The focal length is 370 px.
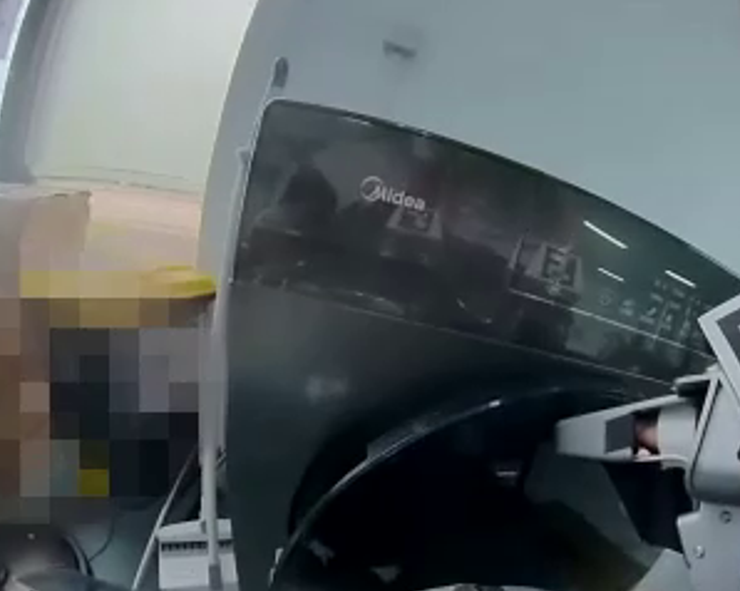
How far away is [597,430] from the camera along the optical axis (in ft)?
0.585

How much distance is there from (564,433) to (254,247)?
25.5 cm

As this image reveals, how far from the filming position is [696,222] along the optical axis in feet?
3.342

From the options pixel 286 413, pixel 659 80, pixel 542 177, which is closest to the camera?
pixel 542 177

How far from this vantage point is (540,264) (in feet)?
0.907

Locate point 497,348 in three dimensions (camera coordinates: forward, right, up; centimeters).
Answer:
(29.1, 10.2, -4.1)

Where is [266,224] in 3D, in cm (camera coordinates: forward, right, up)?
(28.5, -7.4, 5.2)

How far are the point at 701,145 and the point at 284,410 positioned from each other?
57.68 inches

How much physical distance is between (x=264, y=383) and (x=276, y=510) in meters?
0.140

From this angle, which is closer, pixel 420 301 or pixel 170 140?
pixel 420 301

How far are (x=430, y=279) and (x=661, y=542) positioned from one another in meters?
0.246

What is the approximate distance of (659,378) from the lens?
0.964ft

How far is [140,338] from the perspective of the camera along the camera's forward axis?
785 millimetres

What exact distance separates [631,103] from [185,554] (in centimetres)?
165.1

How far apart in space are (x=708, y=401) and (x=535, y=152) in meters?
1.017

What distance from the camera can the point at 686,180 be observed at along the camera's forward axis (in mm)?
993

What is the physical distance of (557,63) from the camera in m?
0.943

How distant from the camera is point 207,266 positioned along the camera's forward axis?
39.64 inches

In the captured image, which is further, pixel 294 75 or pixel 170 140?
pixel 170 140

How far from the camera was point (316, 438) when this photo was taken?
0.317m

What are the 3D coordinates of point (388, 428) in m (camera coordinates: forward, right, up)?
(0.313, 0.013, -0.114)

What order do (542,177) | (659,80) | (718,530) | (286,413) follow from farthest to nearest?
1. (659,80)
2. (286,413)
3. (542,177)
4. (718,530)

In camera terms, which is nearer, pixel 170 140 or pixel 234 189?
pixel 234 189
